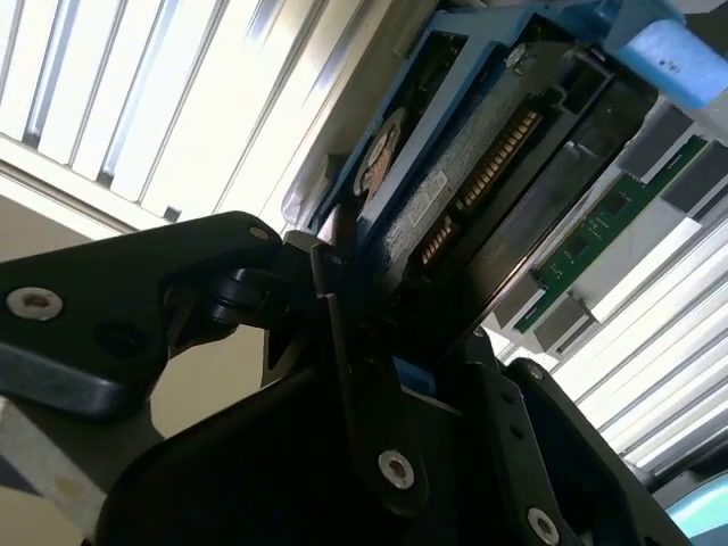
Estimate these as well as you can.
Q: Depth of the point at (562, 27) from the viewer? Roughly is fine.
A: 10 cm.
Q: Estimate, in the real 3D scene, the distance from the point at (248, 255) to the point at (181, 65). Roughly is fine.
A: 17 cm.
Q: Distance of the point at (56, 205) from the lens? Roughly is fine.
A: 27 cm.
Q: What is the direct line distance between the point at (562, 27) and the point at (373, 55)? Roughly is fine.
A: 14 cm.
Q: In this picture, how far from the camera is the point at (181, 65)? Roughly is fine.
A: 23 cm.
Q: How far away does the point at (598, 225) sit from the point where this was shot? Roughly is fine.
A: 25 cm.
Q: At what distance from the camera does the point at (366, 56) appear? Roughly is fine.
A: 22 cm.
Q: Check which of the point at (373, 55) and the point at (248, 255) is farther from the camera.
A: The point at (373, 55).
